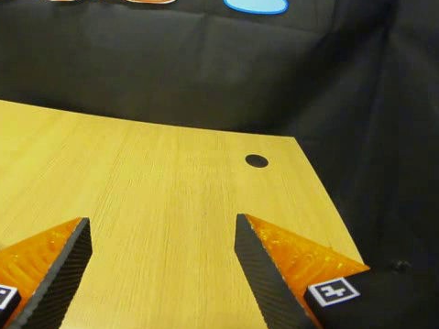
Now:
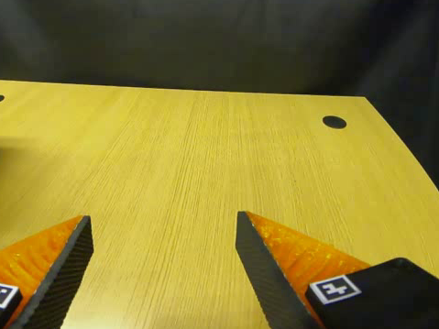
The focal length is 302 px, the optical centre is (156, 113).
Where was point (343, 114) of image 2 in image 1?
[267, 153]
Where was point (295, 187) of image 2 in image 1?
[203, 219]
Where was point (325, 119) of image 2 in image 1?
[248, 157]
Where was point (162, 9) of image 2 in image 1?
[106, 41]
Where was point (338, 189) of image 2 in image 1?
hidden
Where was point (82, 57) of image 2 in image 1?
[28, 79]
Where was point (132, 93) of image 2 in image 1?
[70, 119]
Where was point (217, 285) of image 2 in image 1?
[119, 299]
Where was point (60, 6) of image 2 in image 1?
[13, 28]
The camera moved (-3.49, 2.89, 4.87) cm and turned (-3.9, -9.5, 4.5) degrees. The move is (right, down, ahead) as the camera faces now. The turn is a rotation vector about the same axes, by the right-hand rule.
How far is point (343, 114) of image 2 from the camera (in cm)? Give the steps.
Match in image 1: (267, 153)
Lens distortion: too large to triangulate
Depth by eye ≈ 54.1 cm
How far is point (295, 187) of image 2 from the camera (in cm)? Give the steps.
Match in image 1: (203, 219)
Lens distortion: too large to triangulate
Depth by eye ≈ 36.3 cm
